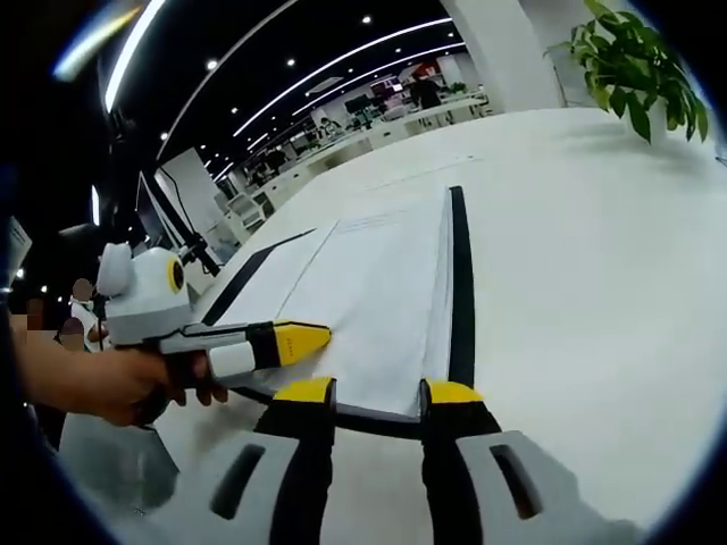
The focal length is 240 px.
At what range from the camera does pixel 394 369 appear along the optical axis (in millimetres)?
137

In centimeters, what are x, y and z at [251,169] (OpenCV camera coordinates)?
(-285.1, -254.0, 469.1)

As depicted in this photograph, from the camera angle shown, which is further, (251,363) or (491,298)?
(491,298)

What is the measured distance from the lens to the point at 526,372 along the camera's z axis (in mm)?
109

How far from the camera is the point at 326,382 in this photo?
99 millimetres

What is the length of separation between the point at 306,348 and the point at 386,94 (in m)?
5.30

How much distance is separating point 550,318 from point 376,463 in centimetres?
14.0

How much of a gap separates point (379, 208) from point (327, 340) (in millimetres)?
241

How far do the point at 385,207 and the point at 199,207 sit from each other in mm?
4848

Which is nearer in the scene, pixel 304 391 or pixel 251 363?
pixel 304 391

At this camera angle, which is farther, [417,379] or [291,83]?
[291,83]

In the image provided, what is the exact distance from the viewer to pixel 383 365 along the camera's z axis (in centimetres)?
14.3

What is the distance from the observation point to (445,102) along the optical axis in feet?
11.44

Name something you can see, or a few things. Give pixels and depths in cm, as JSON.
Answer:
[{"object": "black cover", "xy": [461, 295], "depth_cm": 17.3}]

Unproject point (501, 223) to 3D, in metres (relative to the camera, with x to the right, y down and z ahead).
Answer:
(0.132, -0.057, 0.218)

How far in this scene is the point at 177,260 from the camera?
0.467ft

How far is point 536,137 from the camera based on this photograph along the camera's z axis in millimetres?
373

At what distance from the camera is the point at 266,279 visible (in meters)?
0.36
